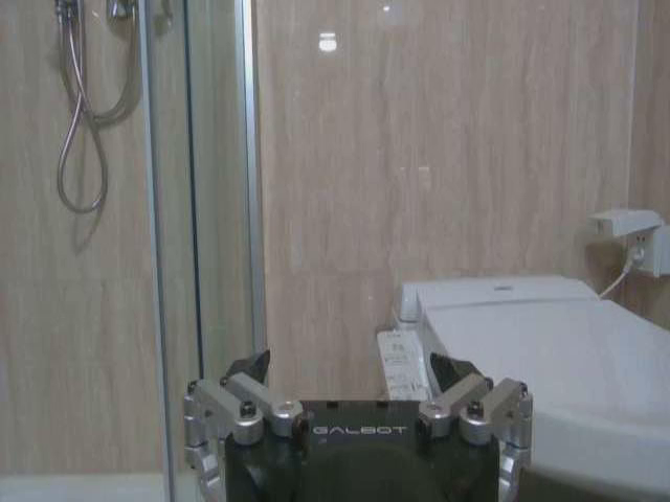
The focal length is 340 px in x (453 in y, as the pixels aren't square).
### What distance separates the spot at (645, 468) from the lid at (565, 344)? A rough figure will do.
About 19 centimeters.

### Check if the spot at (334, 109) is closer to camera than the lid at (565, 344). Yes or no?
no

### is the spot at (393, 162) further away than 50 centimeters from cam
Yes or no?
yes

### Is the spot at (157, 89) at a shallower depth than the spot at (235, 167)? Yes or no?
yes

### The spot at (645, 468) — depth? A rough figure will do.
Looks like 42 centimeters.

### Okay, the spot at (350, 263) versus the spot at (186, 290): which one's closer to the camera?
The nearer one is the spot at (186, 290).

